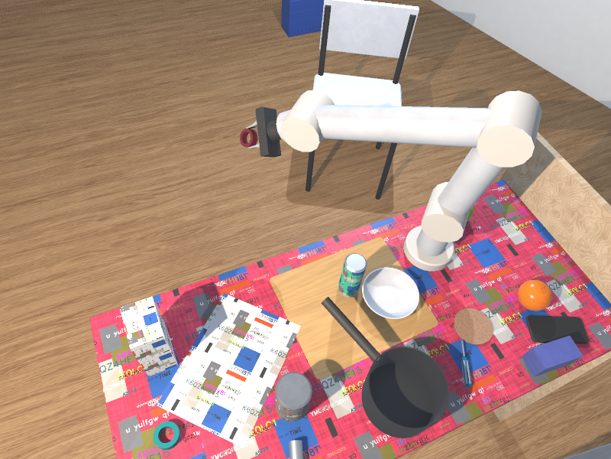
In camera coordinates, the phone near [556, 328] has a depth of 1158 mm.
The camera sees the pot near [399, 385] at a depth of 1056 mm.
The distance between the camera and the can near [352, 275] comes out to 1081 mm.
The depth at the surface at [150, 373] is 1025 mm.
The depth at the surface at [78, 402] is 1818 mm.
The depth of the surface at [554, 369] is 1089 mm.
